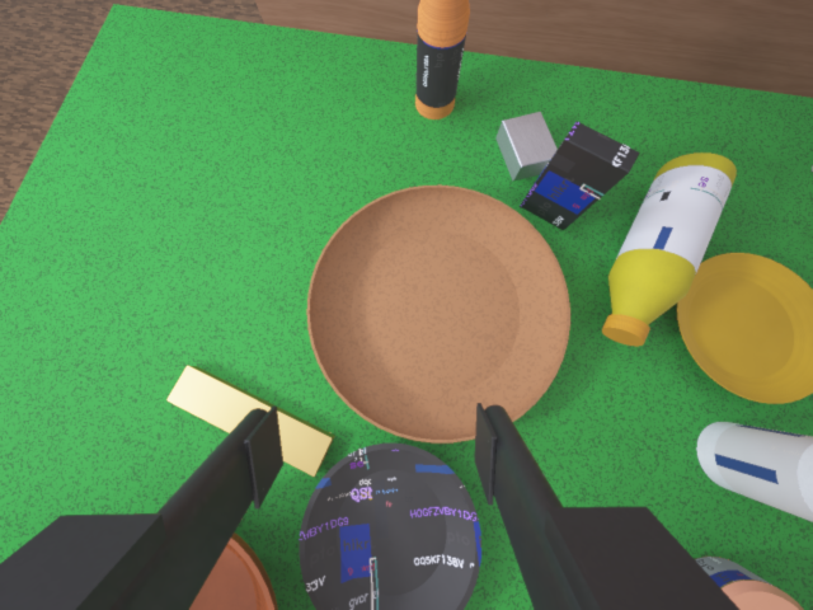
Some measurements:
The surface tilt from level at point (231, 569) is 0°.
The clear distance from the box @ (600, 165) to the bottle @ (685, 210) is 4.7 cm.
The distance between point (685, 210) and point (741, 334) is 13.5 cm.
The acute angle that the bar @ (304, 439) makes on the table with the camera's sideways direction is 24°.
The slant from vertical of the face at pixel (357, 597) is 56°.
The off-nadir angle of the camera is 12°.
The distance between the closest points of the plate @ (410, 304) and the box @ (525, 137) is 4.8 cm.
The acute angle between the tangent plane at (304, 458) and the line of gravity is 90°.
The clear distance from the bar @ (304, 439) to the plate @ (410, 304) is 3.5 cm.
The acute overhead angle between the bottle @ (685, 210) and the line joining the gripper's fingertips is 58°.
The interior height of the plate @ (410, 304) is 2.5 cm.
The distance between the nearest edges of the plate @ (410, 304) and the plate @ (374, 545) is 0.8 cm.
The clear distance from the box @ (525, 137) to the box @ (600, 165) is 1.6 cm.
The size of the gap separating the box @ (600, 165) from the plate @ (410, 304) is 2.6 cm.
